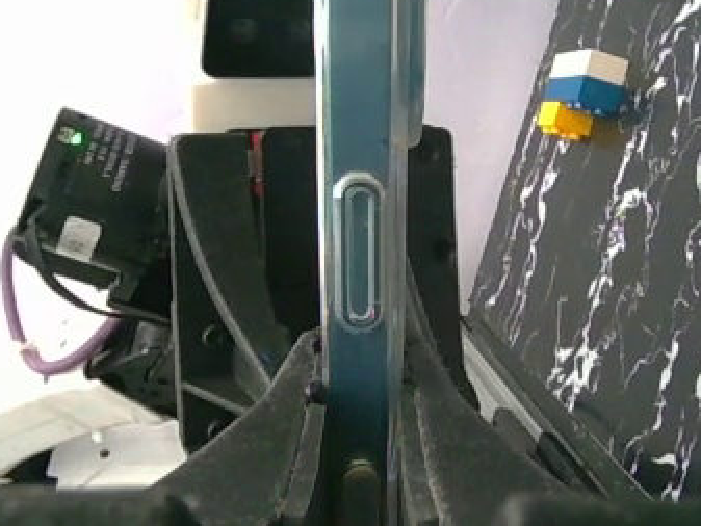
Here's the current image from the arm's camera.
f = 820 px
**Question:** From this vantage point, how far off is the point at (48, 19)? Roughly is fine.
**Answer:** Maybe 74 cm.

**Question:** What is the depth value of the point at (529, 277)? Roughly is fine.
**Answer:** It's about 67 cm away.

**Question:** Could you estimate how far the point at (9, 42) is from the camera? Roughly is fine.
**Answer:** Somewhere near 74 cm.

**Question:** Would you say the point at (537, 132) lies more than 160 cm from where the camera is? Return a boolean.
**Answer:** False

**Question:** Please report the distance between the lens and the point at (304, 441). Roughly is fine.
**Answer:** Its depth is about 10 cm.

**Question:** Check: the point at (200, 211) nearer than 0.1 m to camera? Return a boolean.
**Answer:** False

